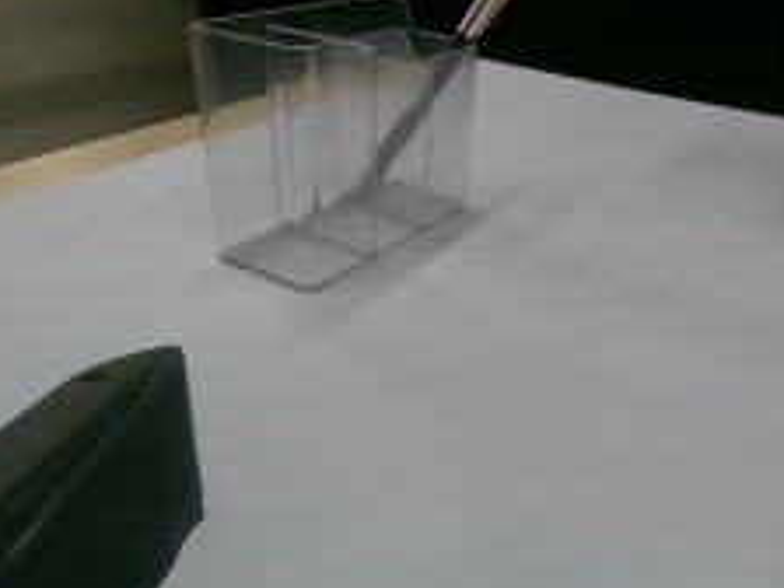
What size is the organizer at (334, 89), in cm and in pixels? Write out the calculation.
True size ≈ 12.6 cm
Edges: (327, 5), (360, 265)
Apparent size = sqrt((360 - 327)^2 + (265 - 5)^2) = 262 px
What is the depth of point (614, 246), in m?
0.38
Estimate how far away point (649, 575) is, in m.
0.20
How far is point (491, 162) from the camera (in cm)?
47.5
